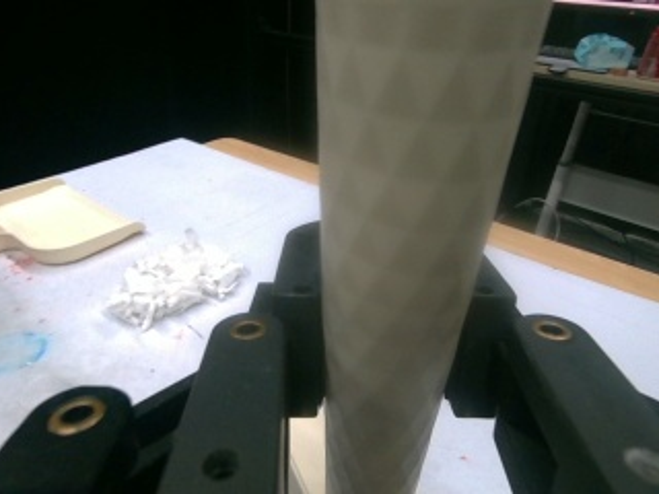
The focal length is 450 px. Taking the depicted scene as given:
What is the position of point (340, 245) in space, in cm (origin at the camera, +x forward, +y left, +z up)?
(6.2, -0.2, 0.0)

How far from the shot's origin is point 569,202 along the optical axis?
161.5 cm

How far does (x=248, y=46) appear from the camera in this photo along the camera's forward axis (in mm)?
1652

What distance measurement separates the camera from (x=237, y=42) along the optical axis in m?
1.59

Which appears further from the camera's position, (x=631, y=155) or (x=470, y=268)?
(x=631, y=155)

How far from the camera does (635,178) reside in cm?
146.1

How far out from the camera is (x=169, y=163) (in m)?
0.65

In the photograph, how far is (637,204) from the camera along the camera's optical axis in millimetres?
1488

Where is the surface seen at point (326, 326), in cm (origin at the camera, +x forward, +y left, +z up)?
(7.6, 0.1, -1.3)

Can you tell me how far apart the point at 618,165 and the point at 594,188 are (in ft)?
0.35

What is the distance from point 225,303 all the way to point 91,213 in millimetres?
240

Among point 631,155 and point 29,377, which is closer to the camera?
point 29,377

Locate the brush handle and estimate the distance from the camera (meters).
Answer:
(417, 206), 0.054 meters

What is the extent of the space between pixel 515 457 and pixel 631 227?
6.871 feet

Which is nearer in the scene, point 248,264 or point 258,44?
point 248,264

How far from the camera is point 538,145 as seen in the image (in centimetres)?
166.5

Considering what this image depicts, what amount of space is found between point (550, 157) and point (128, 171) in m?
1.51

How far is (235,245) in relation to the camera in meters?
0.47
